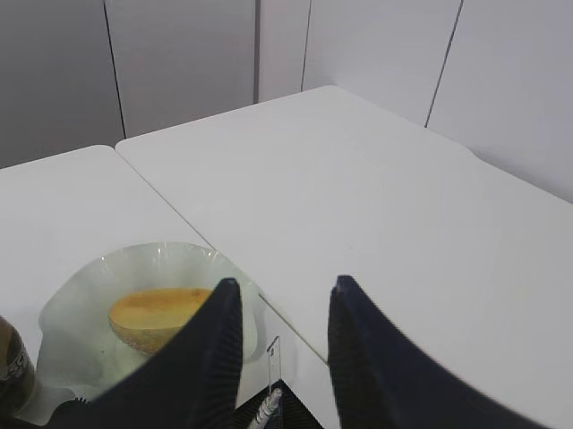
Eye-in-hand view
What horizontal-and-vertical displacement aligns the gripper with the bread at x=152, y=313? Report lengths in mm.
129 millimetres left, then 218 millimetres down
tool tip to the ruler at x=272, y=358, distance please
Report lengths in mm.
399 millimetres
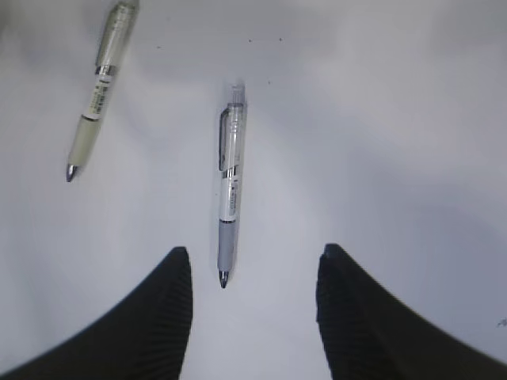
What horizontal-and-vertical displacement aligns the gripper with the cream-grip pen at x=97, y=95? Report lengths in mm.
107 millimetres left, then 9 millimetres up
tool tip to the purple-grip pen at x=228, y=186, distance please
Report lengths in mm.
158 millimetres
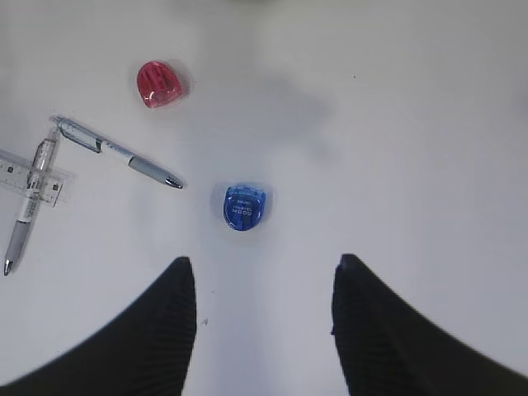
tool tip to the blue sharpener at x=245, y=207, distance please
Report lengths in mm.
249 millimetres
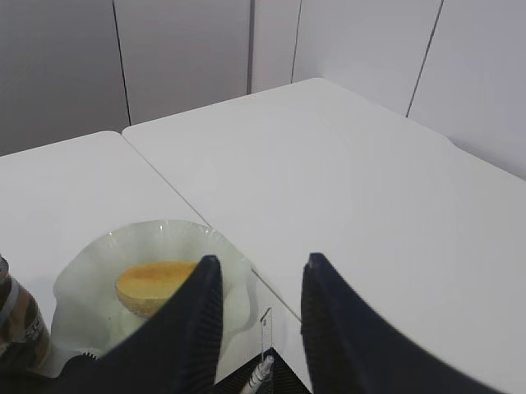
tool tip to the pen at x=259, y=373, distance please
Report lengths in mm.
230 millimetres
